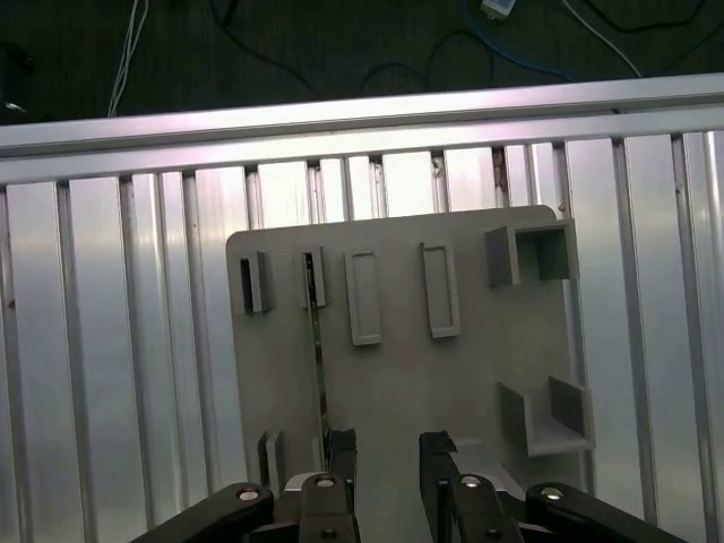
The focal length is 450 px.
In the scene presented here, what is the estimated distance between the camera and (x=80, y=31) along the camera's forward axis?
1.112m

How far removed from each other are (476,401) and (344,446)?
0.160m

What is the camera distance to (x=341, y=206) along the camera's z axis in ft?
0.936

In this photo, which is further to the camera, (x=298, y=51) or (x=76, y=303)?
(x=298, y=51)

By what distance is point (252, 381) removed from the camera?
0.274 m

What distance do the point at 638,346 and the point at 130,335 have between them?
327mm

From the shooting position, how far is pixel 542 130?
0.945 feet

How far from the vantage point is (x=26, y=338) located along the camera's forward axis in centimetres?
28.0

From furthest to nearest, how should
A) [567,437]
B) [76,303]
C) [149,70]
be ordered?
[149,70]
[76,303]
[567,437]

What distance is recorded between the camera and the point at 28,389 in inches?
11.02

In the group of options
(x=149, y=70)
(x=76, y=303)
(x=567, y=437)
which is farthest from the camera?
(x=149, y=70)

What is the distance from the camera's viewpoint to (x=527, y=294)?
0.280m

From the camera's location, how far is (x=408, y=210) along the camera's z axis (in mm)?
286

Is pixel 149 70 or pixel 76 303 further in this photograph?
pixel 149 70

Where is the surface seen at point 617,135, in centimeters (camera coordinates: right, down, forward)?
(16.7, -9.3, 29.0)

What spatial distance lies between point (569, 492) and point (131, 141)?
0.301m

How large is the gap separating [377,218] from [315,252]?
1.89 inches

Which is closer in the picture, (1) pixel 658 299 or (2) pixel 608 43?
(1) pixel 658 299

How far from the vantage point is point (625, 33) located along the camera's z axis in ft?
3.753

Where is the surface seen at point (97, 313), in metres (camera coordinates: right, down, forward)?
(-0.167, 0.023, 0.281)

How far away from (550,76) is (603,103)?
987 millimetres

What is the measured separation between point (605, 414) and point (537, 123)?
0.634ft

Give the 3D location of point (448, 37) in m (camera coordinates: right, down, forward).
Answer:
(0.218, -0.603, 1.119)
